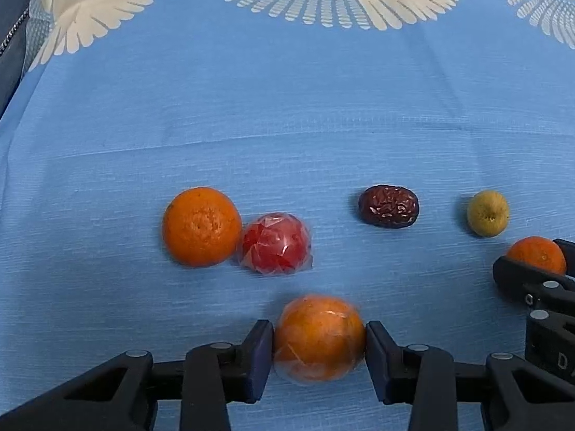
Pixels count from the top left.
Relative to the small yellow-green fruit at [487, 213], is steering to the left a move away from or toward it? Away from.
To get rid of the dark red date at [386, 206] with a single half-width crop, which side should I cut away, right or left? Right.
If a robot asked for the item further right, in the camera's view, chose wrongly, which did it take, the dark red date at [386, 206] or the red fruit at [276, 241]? The red fruit.
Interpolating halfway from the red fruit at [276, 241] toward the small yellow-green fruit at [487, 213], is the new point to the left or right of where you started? Right.
